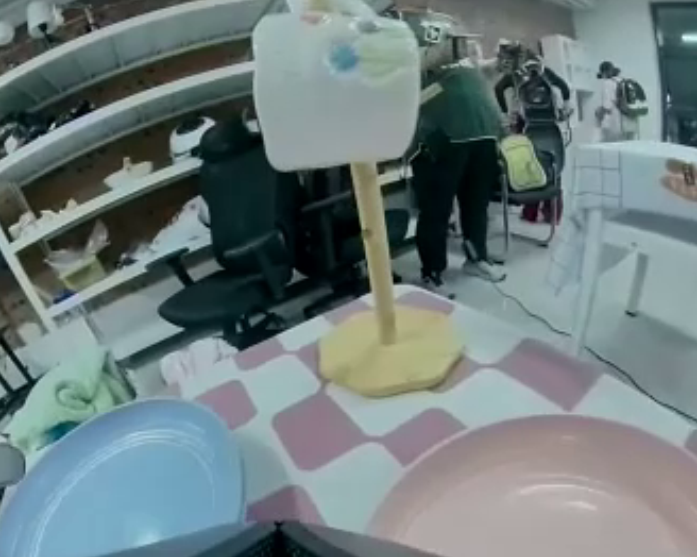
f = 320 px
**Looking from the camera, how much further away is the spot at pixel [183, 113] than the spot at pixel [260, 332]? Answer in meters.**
0.51 m

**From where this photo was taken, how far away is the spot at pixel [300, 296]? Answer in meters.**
2.08 m

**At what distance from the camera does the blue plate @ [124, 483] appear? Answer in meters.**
0.21 m

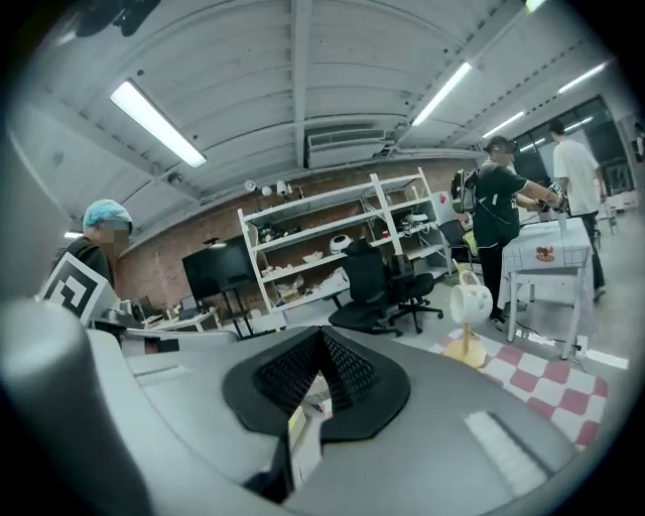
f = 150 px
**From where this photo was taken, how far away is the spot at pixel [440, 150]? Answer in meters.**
2.60 m

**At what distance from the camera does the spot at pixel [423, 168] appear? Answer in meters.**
2.96 m

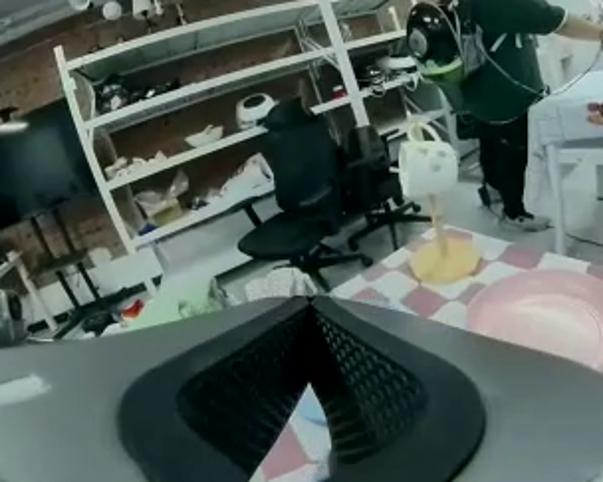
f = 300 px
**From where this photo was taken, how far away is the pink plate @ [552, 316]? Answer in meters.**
0.40 m

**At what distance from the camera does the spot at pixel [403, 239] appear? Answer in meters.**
1.99 m

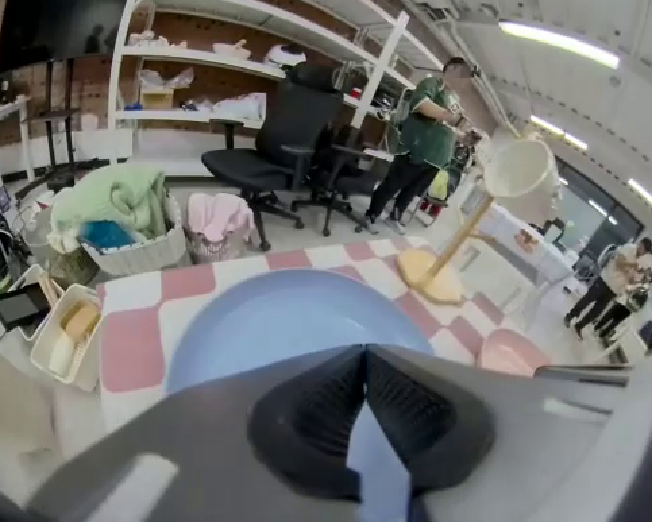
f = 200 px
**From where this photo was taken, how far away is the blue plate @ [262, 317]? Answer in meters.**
0.21 m

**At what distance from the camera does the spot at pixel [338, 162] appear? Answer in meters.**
1.25 m

